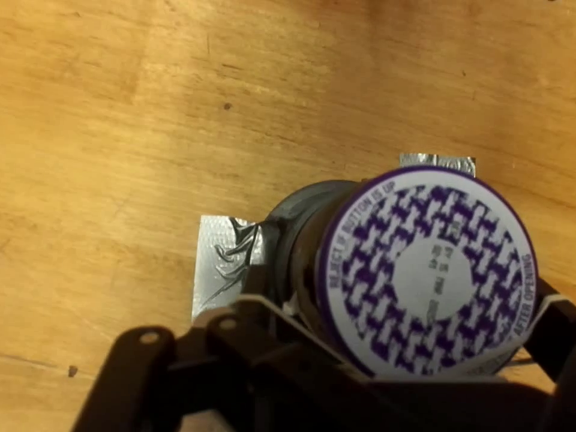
distance from camera to the purple-and-white lid at 432,276? (in cm)

I'd estimate 11.8 cm.

What's the distance to the point at 121,285 from the camera position? (in cm)

Roughly 24.6 cm.

How far is the point at 189,256 from the purple-and-white lid at 432,276? (in cm)

Close to 16.3 cm.

From the camera, how far is the point at 327,140? (in cm)

Close to 26.2 cm.

Distance of the point at 189,256 from camera < 49 cm? Return a boolean.

true

Where along the depth axis is the point at 569,285, counting from the camera? (in cm)

The point at 569,285 sits about 26.8 cm away.

From where this photo was taken, how far away is the point at 480,279? (in cm)

I'd say 12.0 cm.

Taking depth into account, what's the distance between the point at 569,285 and the point at 480,279? (in cm)

It comes to 19.4 cm.

